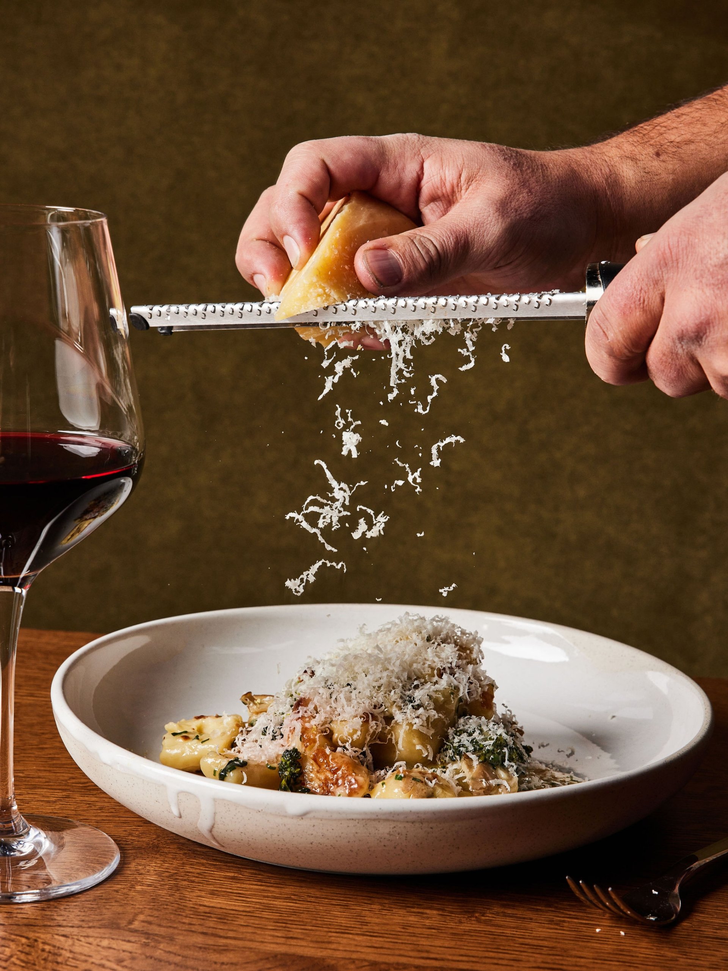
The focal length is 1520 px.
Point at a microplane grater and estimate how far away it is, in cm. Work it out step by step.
Pixel: (385, 307)
Edge pixels: (129, 318), (603, 291)
Span in the image = sqrt((603 - 129)^2 + (318 - 291)^2) = 475 px
Real span: about 20.1 cm
Depth = focal length * real span / span in the image = 1520 * 20.1 / 475 = 64.3 cm
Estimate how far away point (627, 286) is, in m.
0.640
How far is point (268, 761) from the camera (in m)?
0.617
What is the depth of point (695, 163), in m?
0.934
